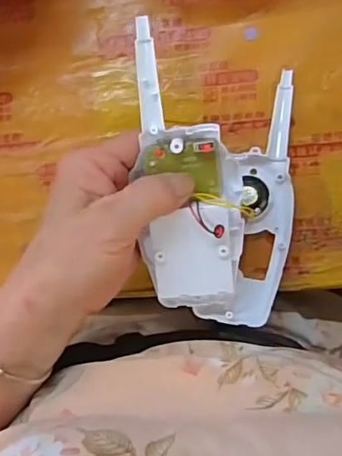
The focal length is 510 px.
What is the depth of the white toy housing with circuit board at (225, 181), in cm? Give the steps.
Endpoints: (139, 16), (262, 325)
Actual span ≈ 20.0 cm
Span in the image = sqrt((262 - 139)^2 + (325 - 16)^2) = 333 px
Distance from the camera = focal length * actual span / span in the image = 510 * 20.0 / 333 = 30.6 cm
